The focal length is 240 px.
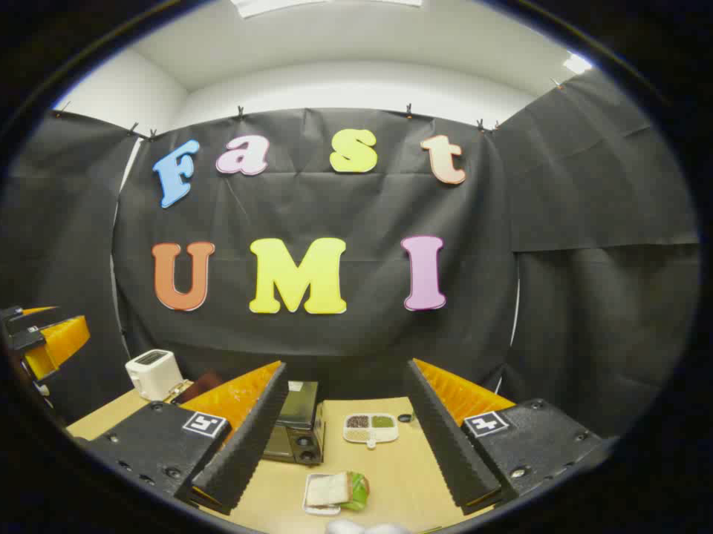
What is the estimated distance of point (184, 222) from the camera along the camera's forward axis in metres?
0.742

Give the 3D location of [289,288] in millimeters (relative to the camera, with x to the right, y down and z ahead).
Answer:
(-233, 86, 806)

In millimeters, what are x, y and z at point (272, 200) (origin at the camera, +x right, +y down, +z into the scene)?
(-303, -278, 806)

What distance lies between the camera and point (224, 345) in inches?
28.52

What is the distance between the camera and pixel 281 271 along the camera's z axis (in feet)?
2.642

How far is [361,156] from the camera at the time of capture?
0.850m

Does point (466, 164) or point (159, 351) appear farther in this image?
point (466, 164)

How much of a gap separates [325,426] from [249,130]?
130.1cm

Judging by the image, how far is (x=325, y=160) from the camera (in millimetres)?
838

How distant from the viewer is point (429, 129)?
2.905ft

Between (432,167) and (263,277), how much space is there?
81.6 cm

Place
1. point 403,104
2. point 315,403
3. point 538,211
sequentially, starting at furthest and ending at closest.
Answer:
1. point 403,104
2. point 538,211
3. point 315,403

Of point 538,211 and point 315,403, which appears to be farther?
point 538,211

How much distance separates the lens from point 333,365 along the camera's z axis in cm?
80.0

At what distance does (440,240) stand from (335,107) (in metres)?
0.810

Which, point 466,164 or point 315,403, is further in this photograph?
point 466,164

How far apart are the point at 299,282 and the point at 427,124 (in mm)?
978

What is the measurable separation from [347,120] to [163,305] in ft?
3.803

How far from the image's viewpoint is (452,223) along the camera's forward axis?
0.844 meters

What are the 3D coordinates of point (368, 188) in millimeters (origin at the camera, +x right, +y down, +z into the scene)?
(48, -331, 848)

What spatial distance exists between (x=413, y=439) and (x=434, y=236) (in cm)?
77.6

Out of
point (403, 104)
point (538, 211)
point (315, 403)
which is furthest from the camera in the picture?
point (403, 104)

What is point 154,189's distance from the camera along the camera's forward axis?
2.278 feet
